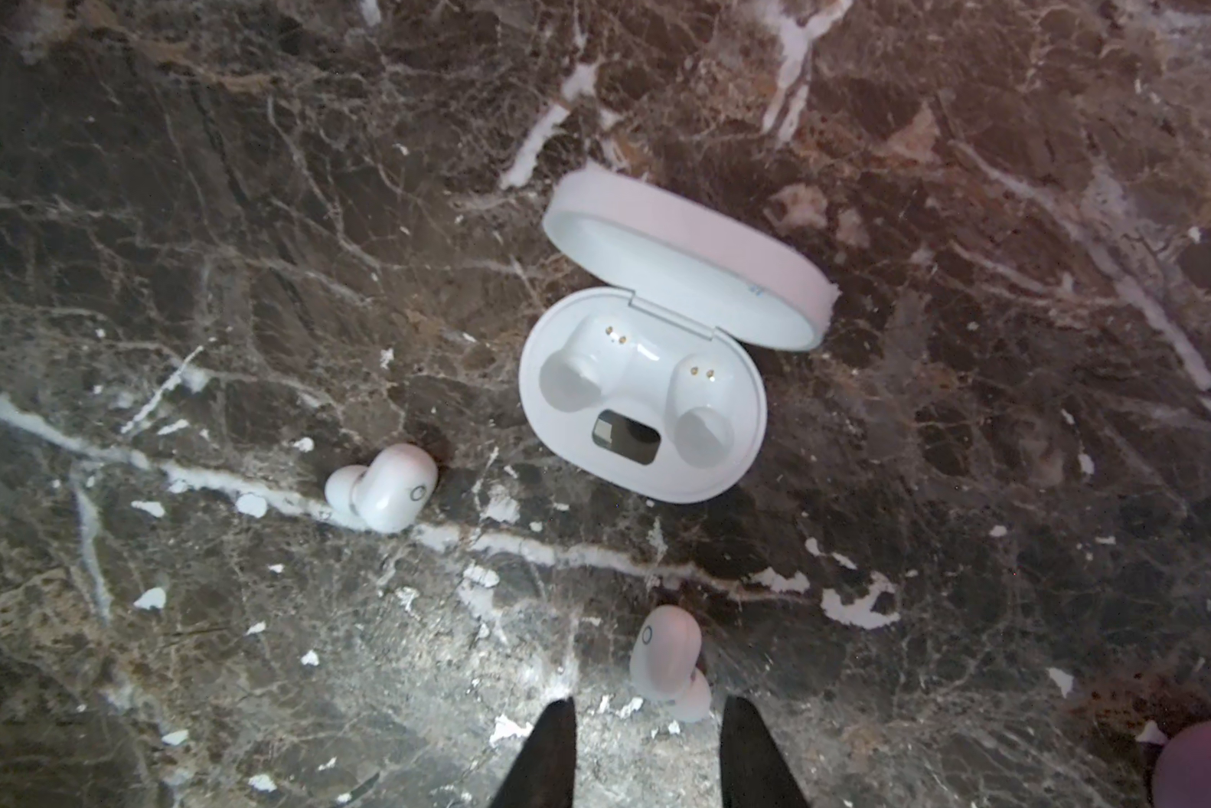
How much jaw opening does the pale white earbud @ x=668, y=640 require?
Approximately 0.6 in
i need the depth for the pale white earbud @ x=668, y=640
Approximately 5.2 in
